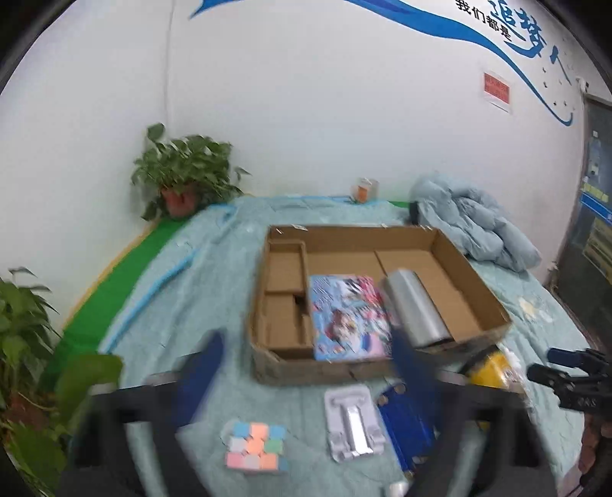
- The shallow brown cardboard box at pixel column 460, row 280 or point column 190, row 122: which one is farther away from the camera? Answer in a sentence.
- In this photo, of the shallow brown cardboard box at pixel column 460, row 280 and point column 190, row 122, the more distant one is point column 190, row 122.
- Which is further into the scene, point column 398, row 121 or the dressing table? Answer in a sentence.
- I don't see the dressing table anywhere in the frame.
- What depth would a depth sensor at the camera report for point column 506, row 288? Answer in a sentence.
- The camera is separated from point column 506, row 288 by 0.485 m.
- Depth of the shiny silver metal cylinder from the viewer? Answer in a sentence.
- In this image, the depth of the shiny silver metal cylinder is roughly 0.343 m.
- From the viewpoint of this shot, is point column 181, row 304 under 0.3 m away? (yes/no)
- No.
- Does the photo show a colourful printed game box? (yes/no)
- Yes.
